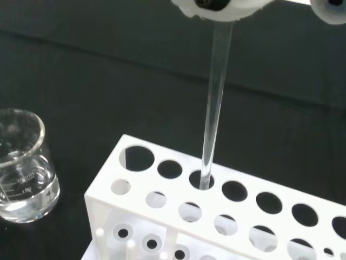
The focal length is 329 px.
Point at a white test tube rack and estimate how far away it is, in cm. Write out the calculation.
Position in the image: (178, 217)
Opposite edges: (84, 197), (318, 197)
Size in pixels = 318 - 84 = 234 px
Physical size ≈ 19.5 cm
Depth = focal length × physical size / size in pixels = 329 × 19.5 / 234 = 27.4 cm
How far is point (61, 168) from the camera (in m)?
0.38
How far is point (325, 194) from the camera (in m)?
0.39
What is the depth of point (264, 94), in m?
0.51
